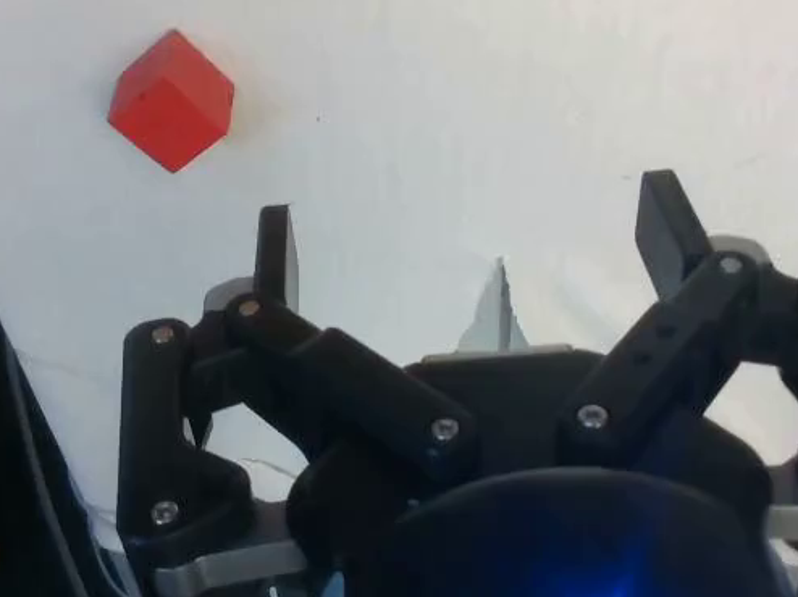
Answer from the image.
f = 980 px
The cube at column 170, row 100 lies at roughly 54.3 cm from the camera.
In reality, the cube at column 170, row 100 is 7.0 cm wide.
